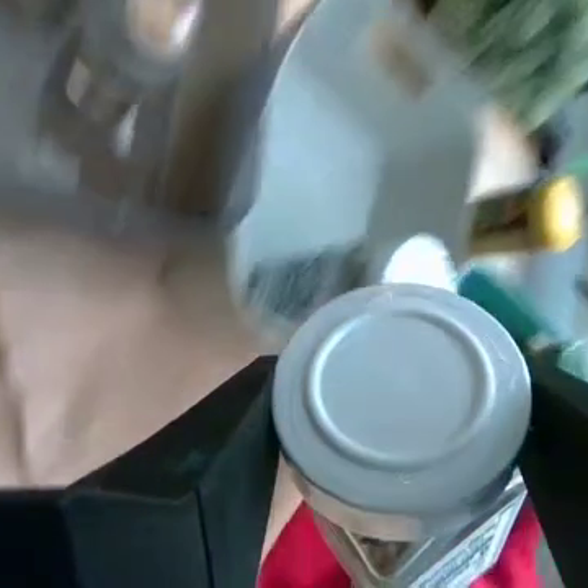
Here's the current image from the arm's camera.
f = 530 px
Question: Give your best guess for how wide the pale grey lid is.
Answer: 4.3 centimeters

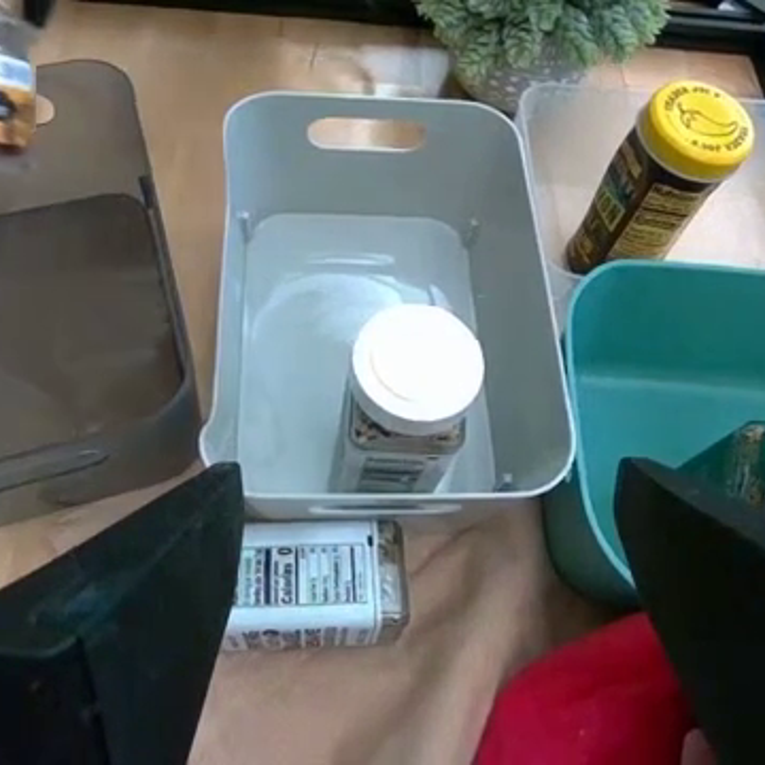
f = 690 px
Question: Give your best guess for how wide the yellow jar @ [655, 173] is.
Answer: 4.7 centimeters

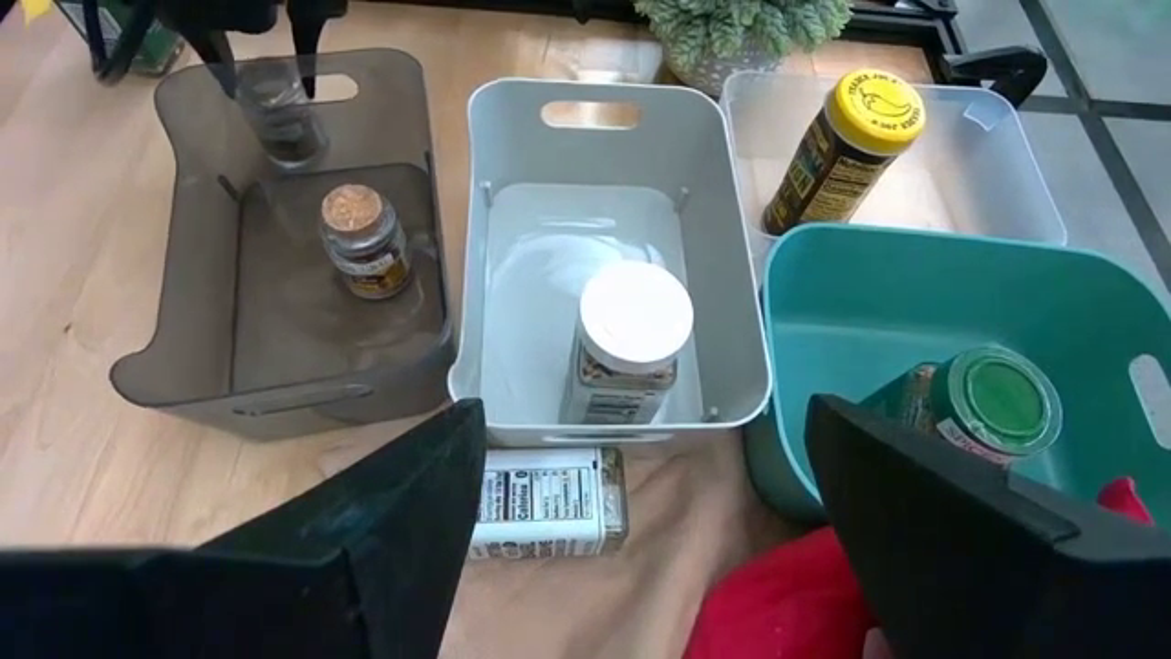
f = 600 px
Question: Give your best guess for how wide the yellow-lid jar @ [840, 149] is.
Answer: 4.7 centimeters

